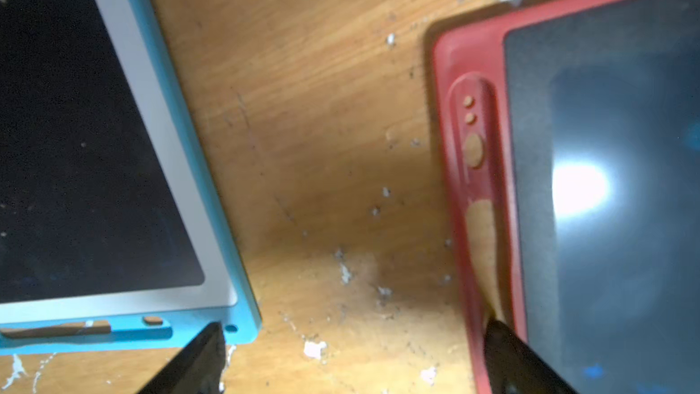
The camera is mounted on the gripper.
Operator: Wiping the photo from its right edge toward its left edge, which gets reached sooner, the red tablet @ (601,93) or the blue-framed tablet @ (73,248)?
A. the red tablet
B. the blue-framed tablet
Robot: A
Operator: In a left-right mirrored copy of the photo, which side of the red tablet @ (601,93) is the blue-framed tablet @ (73,248) on, left or right?
A. right
B. left
Robot: A
